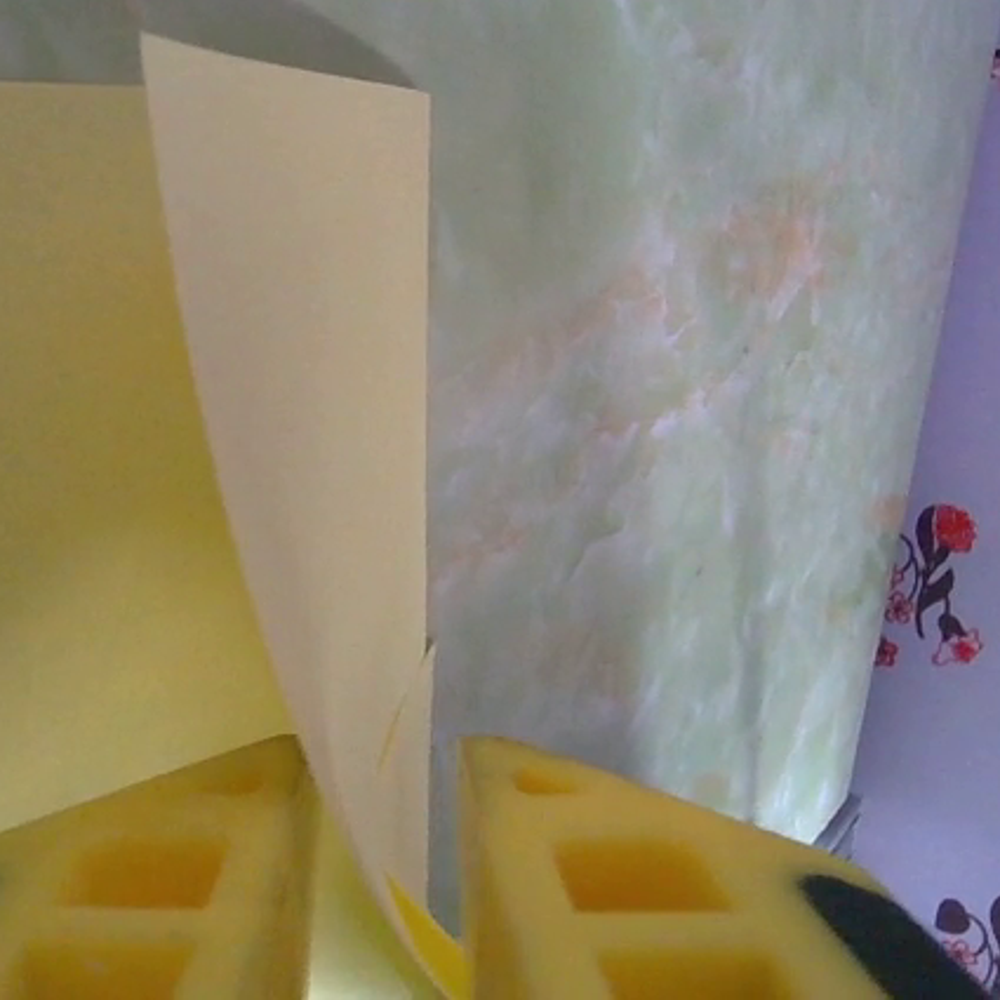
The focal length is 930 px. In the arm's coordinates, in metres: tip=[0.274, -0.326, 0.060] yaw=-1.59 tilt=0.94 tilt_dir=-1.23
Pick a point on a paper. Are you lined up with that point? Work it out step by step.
Paper: at (60, 648)
Spot straight below the gripper: (124, 612)
Offset right in the picture ~ -0.010 m
Offset up in the picture ~ -0.002 m
Picture right, in the arm's axes = (cos(yaw), sin(yaw)) = (cos(-1.59), sin(-1.59)) = (-0.019, -1.000)
Picture up, in the arm's axes = (-sin(yaw), cos(yaw)) = (1.000, -0.019)
Move = offset right * picture right + offset up * picture up = -0.010 * (-0.019, -1.000) + (-0.002) * (1.000, -0.019) = (-0.002, 0.010) m
Goal = tip + move = (0.274, -0.326) + (-0.002, 0.010) = (0.272, -0.316) m
Length of the move = sqrt((-0.002)**2 + 0.010**2) = 0.010 m
Lined up (within 0.02 m)? 0.010 < 0.02, so yes
